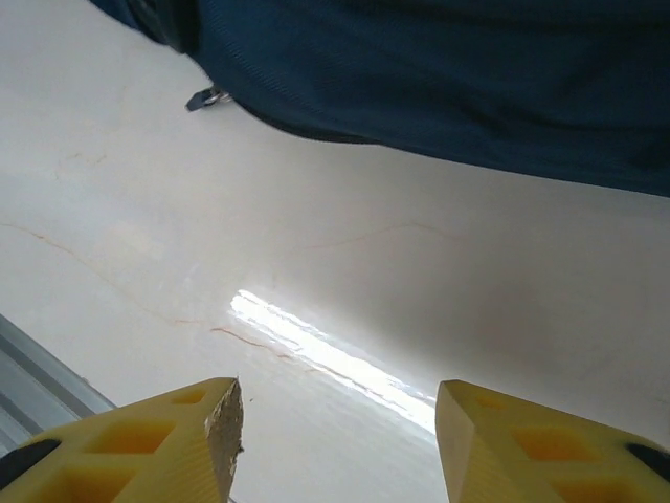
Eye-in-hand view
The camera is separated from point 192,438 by 65 millimetres.
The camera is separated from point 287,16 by 98 millimetres.
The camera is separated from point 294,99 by 111 millimetres.
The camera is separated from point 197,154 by 188 millimetres.
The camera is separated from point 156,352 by 197 millimetres.
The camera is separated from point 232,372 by 183 millimetres.
